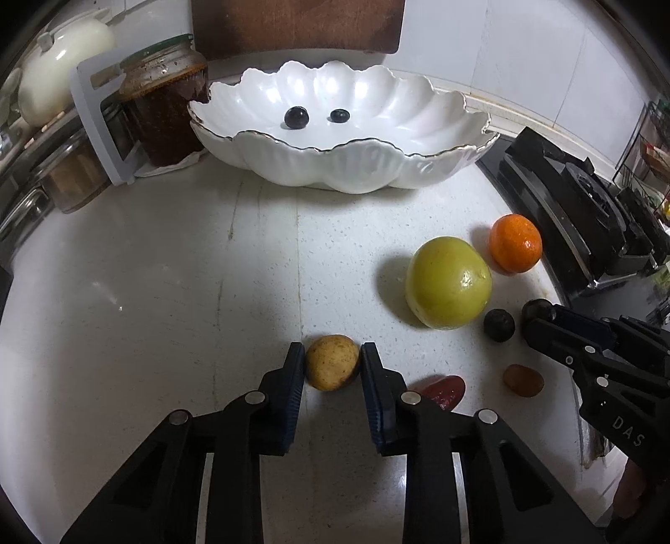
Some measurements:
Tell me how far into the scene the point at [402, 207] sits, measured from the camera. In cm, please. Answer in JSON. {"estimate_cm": 19.1}
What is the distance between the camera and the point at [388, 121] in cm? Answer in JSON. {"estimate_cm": 26.6}
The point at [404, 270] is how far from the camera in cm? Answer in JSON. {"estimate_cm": 16.0}
